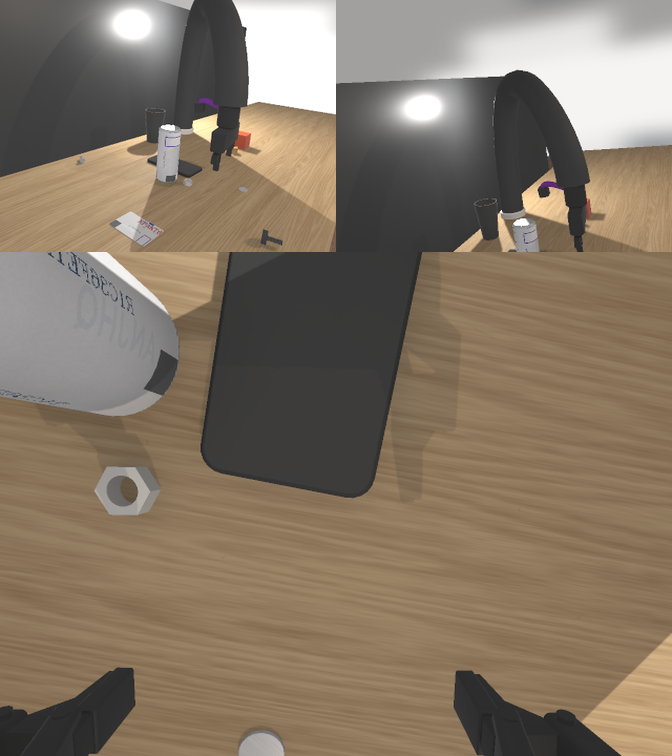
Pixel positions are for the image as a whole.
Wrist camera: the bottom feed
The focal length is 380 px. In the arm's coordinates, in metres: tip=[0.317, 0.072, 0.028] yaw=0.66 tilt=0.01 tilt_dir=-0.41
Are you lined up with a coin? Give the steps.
Coin: pixel (262, 744)
Where the gripper would land: (305, 623)
Offset right in the image ≈ -0.020 m
Offset up in the image ≈ -0.058 m
Image right, in the arm's axes = (cos(yaw), sin(yaw)) = (cos(0.66), sin(0.66)) = (0.790, 0.613)
Image up, in the arm's axes = (-sin(yaw), cos(yaw)) = (-0.613, 0.790)
Move = offset right × image right + offset up × image up = -0.020 × (0.790, 0.613) + (-0.058) × (-0.613, 0.790) = (0.020, -0.058) m
Goal = tip + move = (0.317, 0.072) + (0.020, -0.058) = (0.337, 0.014) m
Distance to move = √(0.020² + (-0.058)²) = 0.061 m
Lined up (within 0.02 m)? 0.061 ≥ 0.02, so no
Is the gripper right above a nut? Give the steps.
Nut: pixel (115, 495)
Where the gripper would land: (305, 623)
Offset right in the image ≈ -0.079 m
Offset up in the image ≈ 0.058 m
Image right, in the arm's axes = (cos(yaw), sin(yaw)) = (cos(0.66), sin(0.66)) = (0.790, 0.613)
Image up, in the arm's axes = (-sin(yaw), cos(yaw)) = (-0.613, 0.790)
Move = offset right × image right + offset up × image up = -0.079 × (0.790, 0.613) + 0.058 × (-0.613, 0.790) = (-0.098, -0.003) m
Goal = tip + move = (0.317, 0.072) + (-0.098, -0.003) = (0.219, 0.069) m
Distance to move = √((-0.098)² + (-0.003)²) = 0.098 m
Lined up (within 0.02 m)? 0.098 ≥ 0.02, so no
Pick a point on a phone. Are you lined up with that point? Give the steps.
Phone: pixel (307, 367)
Where the gripper would land: (305, 623)
Offset right in the image ≈ 0.000 m
Offset up in the image ≈ 0.110 m
Image right, in the arm's axes = (cos(yaw), sin(yaw)) = (cos(0.66), sin(0.66)) = (0.790, 0.613)
Image up, in the arm's axes = (-sin(yaw), cos(yaw)) = (-0.613, 0.790)
Move = offset right × image right + offset up × image up = 0.000 × (0.790, 0.613) + 0.110 × (-0.613, 0.790) = (-0.067, 0.087) m
Goal = tip + move = (0.317, 0.072) + (-0.067, 0.087) = (0.250, 0.159) m
Distance to move = √((-0.067)² + 0.087²) = 0.110 m
Lined up (within 0.02 m)? 0.110 ≥ 0.02, so no
